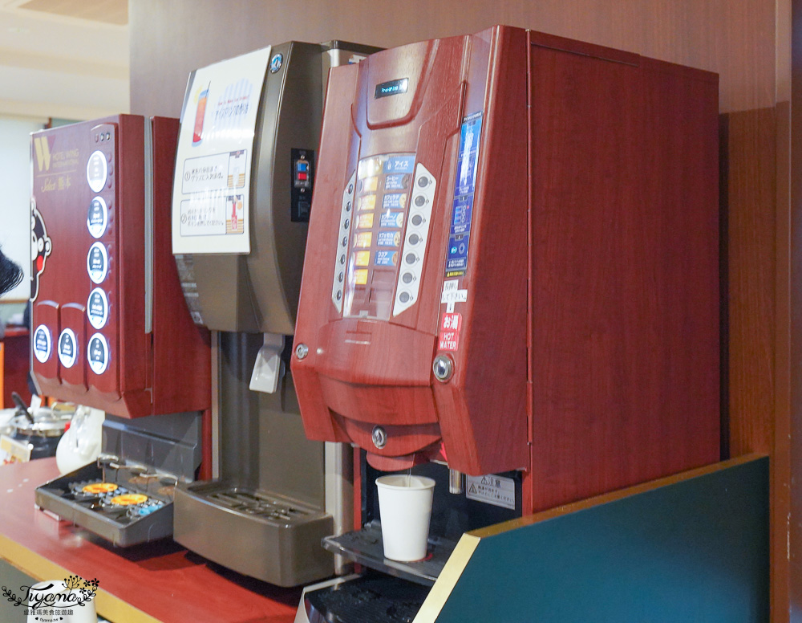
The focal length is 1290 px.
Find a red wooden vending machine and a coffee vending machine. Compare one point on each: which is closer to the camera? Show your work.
Red wooden vending machine: pixel (516, 263), depth: about 140.8 cm
Coffee vending machine: pixel (257, 311), depth: about 179.4 cm
Compare the depths: 140.8 < 179.4
Closer to the camera: red wooden vending machine
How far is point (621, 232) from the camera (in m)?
1.501
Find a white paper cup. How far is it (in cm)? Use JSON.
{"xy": [405, 515], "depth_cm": 151.7}
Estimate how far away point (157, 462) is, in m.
2.078
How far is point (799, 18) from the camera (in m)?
1.600
